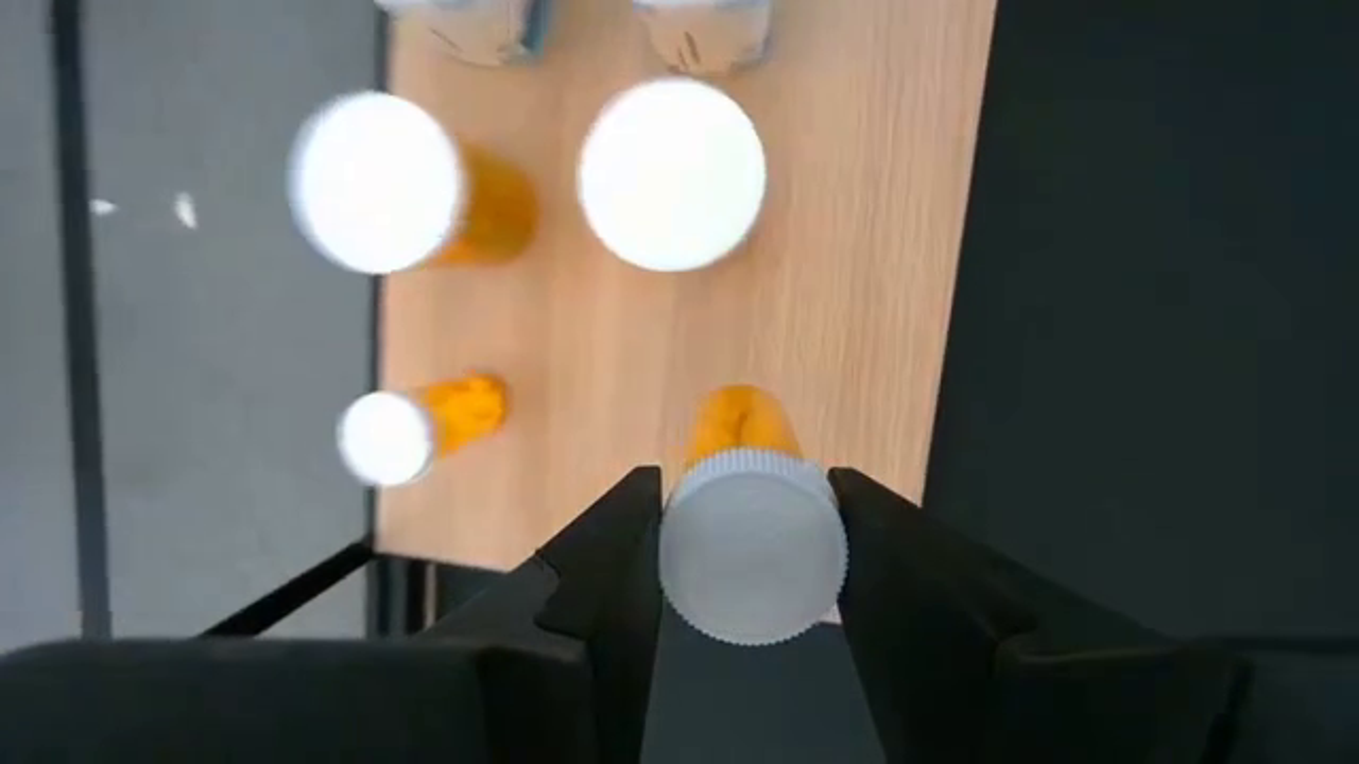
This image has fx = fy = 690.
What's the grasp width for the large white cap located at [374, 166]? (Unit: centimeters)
4.6 centimetres

